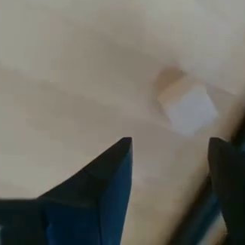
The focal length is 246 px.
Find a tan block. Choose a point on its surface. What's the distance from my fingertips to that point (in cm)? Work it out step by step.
Where the fingertips would meet: pixel (170, 151), depth ≈ 10.9 cm
Tan block: pixel (186, 105), depth ≈ 16.6 cm
Ahead = object depth − fingertip depth = 16.6 − 10.9 = 5.7 cm
Right of the fingertips ≈ 1.7 cm
Down from the fingertips ≈ -2.1 cm
Total distance = √(ahead² + right² + down²) = √(5.7² + 1.7² + (-2.1)²) = 6.3 cm
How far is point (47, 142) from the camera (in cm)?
18.6
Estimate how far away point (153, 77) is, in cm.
17.7
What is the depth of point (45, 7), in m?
0.157
